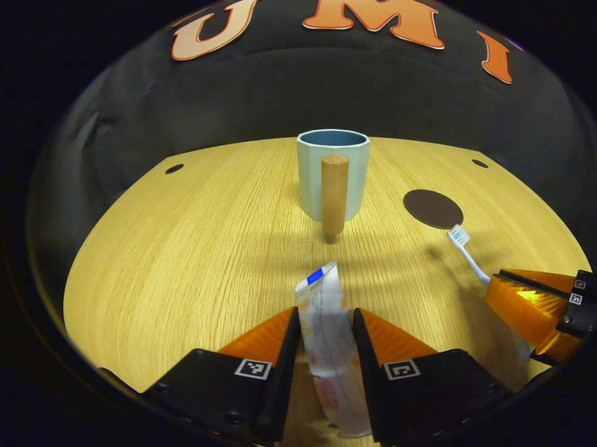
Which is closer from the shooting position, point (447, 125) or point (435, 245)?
point (435, 245)

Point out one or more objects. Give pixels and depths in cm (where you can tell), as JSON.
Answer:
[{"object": "table", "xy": [185, 248], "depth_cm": 25.8}, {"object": "cup", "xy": [333, 174]}, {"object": "toothpaste", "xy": [326, 322]}]

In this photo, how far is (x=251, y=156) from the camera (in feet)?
1.61

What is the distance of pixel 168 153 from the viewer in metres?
0.58

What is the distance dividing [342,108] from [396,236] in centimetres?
42.6

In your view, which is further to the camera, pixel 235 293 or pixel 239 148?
pixel 239 148

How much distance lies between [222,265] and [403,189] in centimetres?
32.3

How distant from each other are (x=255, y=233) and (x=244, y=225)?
1.08 inches

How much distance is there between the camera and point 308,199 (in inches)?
9.98

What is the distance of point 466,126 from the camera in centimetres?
37.8

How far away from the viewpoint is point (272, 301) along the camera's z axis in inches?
7.46

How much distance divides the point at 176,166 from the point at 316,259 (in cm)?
55.4

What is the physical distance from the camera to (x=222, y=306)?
18.7 centimetres

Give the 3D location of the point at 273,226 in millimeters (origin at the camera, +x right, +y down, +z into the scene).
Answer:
(-36, 4, 279)

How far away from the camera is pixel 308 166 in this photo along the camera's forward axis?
20.9 cm

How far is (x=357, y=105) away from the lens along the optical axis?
0.43 m

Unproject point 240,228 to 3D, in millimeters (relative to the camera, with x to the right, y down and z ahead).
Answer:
(-84, 8, 281)
